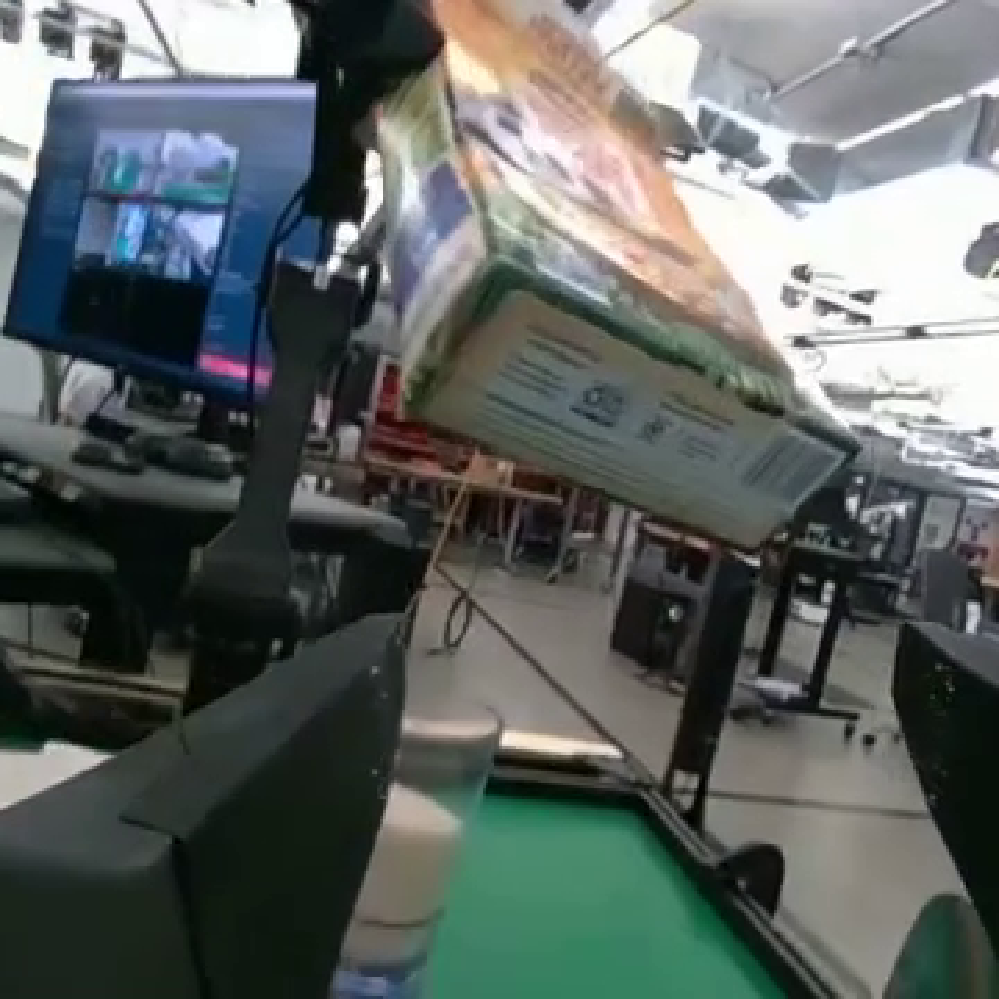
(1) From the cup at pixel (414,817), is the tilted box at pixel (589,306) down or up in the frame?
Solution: up
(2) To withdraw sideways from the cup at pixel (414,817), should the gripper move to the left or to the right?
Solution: right
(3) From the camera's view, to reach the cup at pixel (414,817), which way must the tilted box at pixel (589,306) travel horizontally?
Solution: left
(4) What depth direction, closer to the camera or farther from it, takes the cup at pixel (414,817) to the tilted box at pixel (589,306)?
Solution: closer
